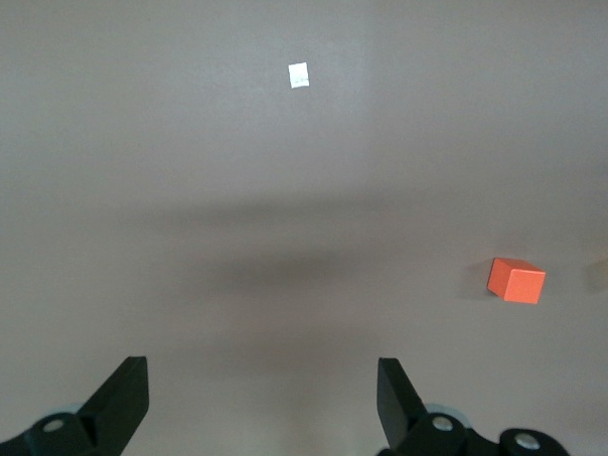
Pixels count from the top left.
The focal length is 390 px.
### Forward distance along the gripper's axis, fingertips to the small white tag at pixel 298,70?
0.374 m

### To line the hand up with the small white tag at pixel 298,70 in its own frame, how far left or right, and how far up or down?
Right by 0.022 m; up by 0.227 m

